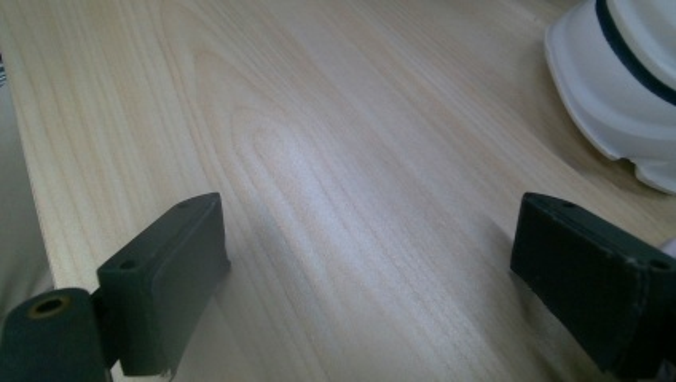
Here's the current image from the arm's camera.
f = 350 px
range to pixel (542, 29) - 0.148 metres
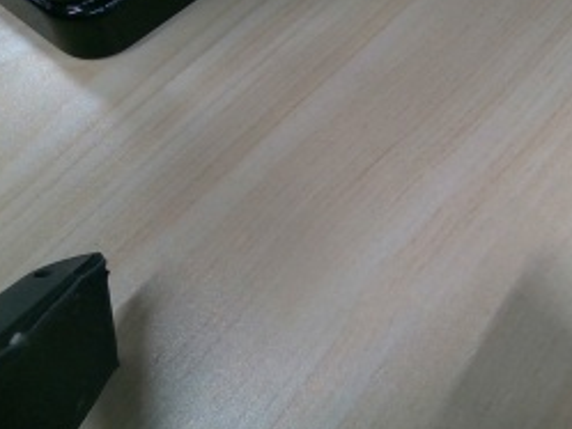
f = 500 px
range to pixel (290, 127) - 0.125 metres
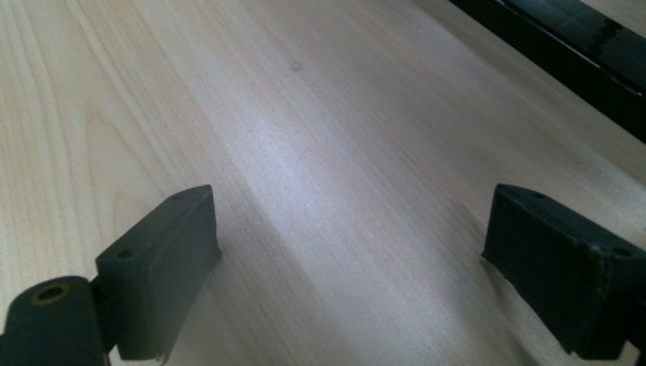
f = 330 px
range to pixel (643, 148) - 0.117 metres
